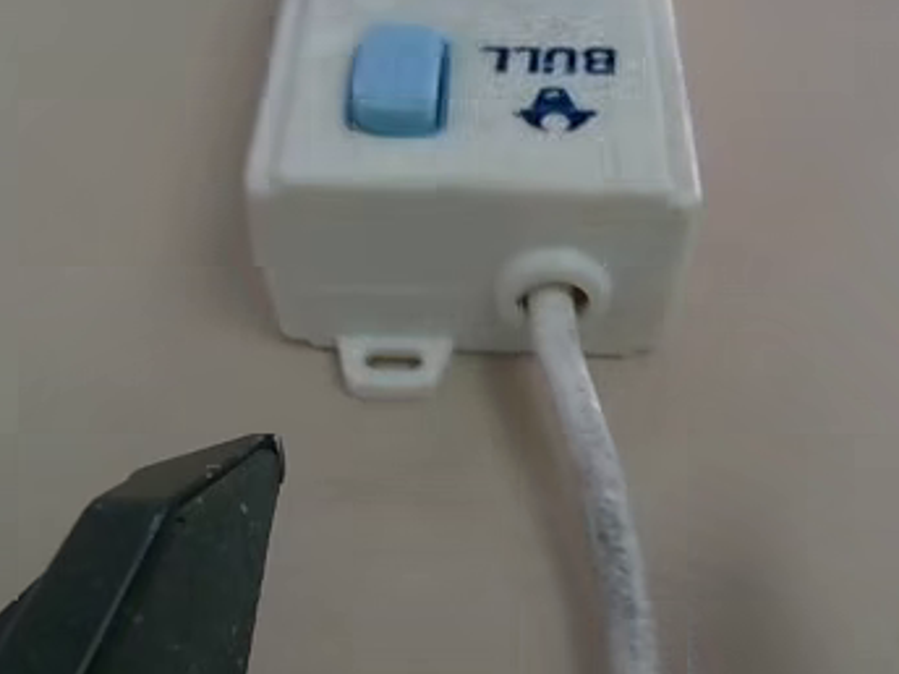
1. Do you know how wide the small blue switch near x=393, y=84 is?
Roughly 12 mm
